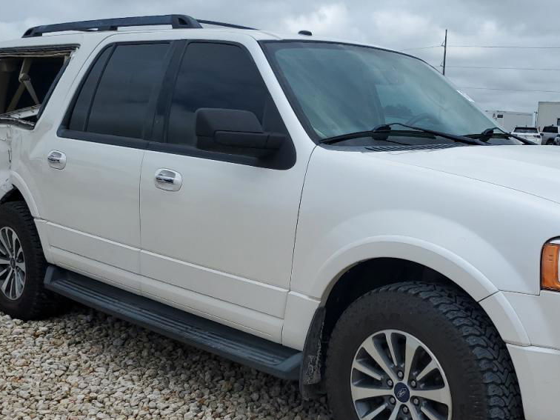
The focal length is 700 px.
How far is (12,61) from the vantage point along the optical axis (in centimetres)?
545

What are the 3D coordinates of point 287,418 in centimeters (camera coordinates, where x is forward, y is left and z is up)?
(359, -4, -108)

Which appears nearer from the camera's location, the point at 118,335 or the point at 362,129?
the point at 362,129

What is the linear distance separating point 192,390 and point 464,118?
2139 mm

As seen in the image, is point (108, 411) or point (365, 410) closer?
point (365, 410)

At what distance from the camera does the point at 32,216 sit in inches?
189

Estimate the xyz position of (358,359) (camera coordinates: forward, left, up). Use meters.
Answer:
(2.87, -0.32, -0.62)

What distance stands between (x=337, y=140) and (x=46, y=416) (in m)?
2.06

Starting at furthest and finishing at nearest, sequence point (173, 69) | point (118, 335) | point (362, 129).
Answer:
point (118, 335), point (173, 69), point (362, 129)

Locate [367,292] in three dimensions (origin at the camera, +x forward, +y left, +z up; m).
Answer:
(3.14, -0.39, -0.37)

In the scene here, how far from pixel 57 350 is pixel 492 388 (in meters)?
3.07

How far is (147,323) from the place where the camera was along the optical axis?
12.4ft

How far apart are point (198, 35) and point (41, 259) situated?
1.90 m

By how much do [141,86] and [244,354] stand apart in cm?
169

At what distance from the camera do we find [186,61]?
3.87m

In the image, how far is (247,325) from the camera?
336 centimetres

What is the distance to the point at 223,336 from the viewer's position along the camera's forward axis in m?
3.48

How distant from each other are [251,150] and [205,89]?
72 centimetres

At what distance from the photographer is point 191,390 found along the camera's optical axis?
3.96 m

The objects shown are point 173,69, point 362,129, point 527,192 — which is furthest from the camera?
point 173,69

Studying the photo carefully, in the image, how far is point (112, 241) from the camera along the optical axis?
407 cm

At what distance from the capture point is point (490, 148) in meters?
3.29
